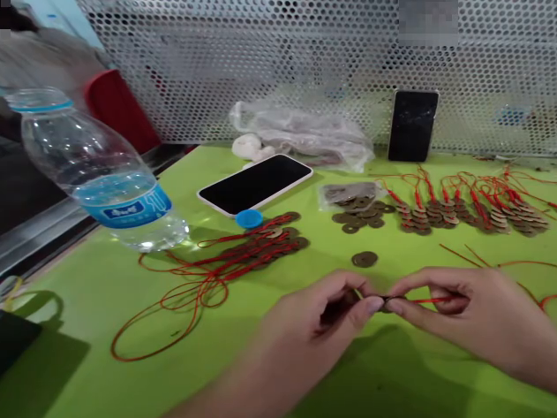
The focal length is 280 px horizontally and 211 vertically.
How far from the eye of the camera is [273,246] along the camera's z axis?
13.93 inches

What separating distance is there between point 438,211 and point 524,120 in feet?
1.038

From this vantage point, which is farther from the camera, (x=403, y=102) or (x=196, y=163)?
(x=196, y=163)

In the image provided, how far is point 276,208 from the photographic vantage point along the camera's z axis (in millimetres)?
414

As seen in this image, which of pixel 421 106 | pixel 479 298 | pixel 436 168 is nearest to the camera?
pixel 479 298

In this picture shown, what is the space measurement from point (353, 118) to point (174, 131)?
36.9 cm

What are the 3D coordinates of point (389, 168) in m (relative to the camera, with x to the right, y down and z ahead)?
(0.196, -0.096, 0.468)

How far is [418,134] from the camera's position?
1.421 feet

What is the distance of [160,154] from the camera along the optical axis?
652mm

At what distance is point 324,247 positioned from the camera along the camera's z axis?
1.128 ft

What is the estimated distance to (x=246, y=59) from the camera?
1.513ft

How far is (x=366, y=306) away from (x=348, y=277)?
28mm

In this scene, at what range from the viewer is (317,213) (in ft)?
1.284

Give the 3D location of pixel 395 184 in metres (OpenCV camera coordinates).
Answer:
(0.186, -0.050, 0.419)

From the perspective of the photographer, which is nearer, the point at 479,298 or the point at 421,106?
the point at 479,298

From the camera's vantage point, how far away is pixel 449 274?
176 millimetres

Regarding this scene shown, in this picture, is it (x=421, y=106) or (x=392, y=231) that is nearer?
(x=392, y=231)

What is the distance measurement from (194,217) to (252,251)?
0.388 ft

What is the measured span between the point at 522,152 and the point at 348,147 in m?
0.375

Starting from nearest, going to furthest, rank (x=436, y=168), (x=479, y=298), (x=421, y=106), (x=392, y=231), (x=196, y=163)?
(x=479, y=298)
(x=392, y=231)
(x=421, y=106)
(x=436, y=168)
(x=196, y=163)

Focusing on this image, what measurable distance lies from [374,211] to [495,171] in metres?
0.271

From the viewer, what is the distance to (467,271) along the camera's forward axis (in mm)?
168

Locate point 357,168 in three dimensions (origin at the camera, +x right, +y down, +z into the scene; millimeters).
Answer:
(132, -91, 454)
